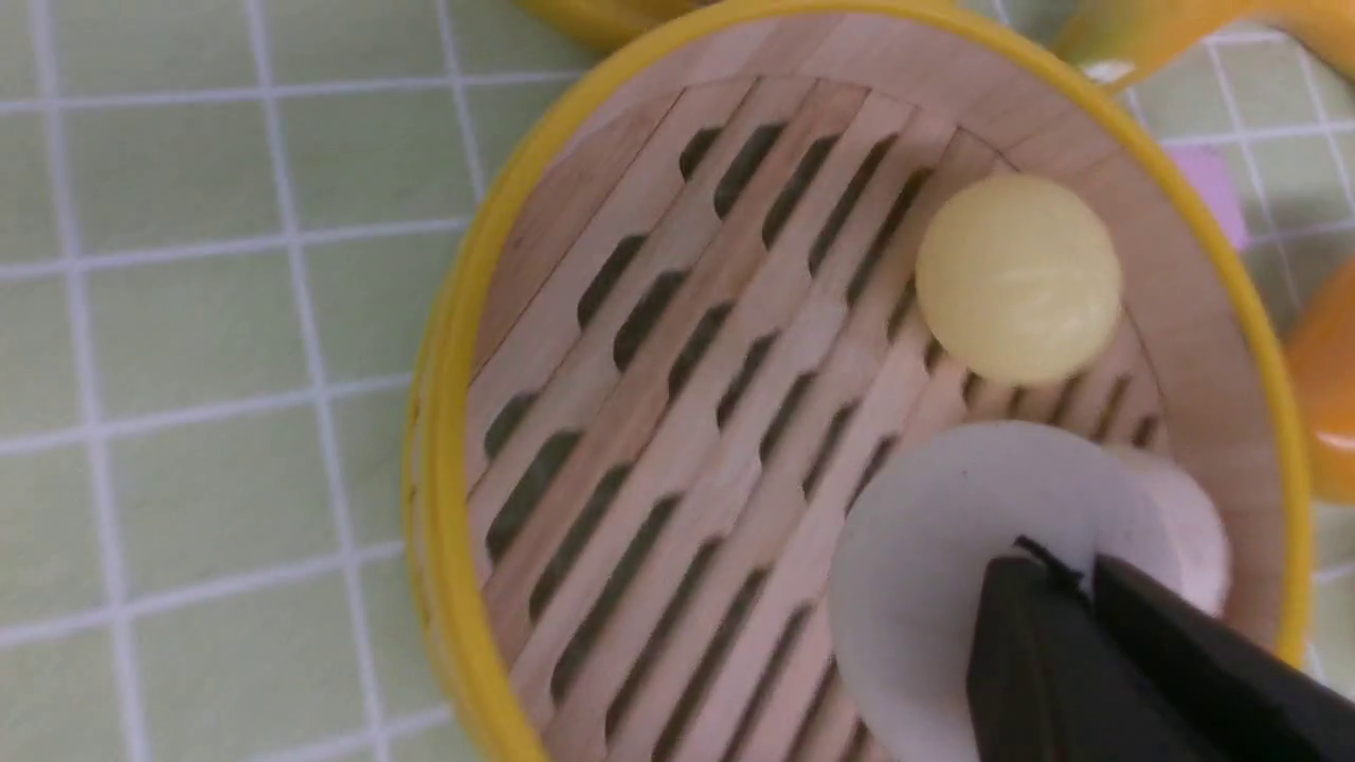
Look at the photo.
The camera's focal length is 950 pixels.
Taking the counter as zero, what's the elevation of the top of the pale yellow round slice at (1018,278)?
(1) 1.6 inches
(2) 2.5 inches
2
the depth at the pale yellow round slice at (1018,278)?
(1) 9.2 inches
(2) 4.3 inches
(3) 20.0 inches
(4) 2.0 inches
1
